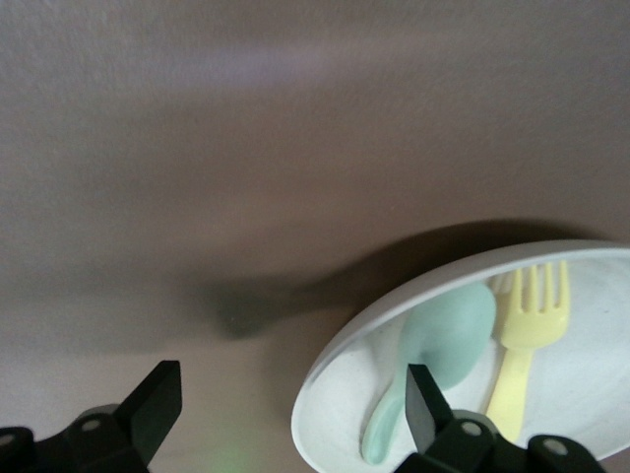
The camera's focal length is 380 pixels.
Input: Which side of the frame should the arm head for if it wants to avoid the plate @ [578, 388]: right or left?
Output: left
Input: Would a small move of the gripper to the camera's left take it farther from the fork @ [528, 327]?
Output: yes
